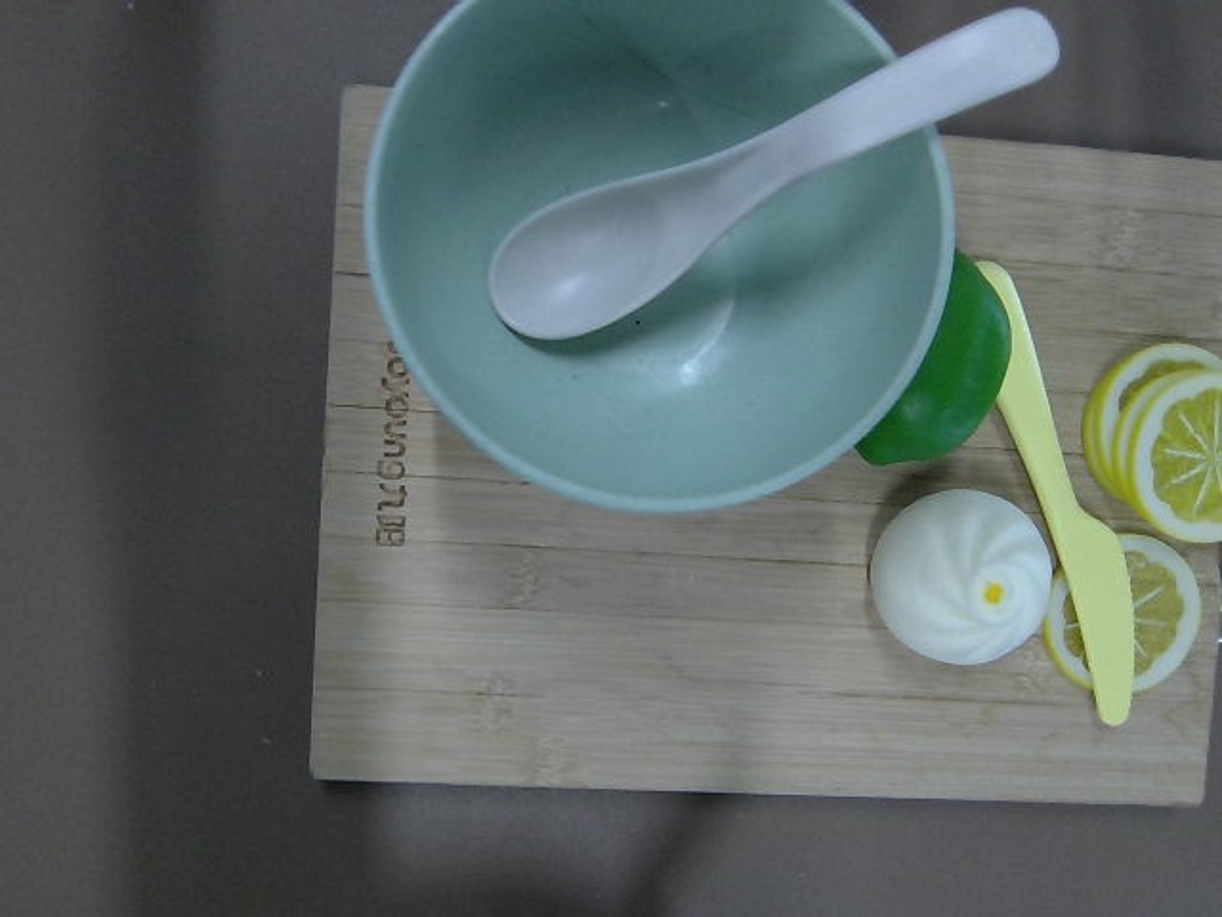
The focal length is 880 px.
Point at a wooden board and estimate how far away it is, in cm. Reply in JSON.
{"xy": [575, 652], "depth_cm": 30.9}
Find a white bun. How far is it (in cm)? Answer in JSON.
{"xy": [959, 575], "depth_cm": 28.5}
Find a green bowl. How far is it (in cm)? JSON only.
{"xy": [764, 383], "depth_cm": 24.2}
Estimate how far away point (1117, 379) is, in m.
0.31
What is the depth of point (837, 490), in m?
0.31
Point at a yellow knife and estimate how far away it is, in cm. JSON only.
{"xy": [1060, 518], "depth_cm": 31.4}
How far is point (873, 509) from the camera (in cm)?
31.4
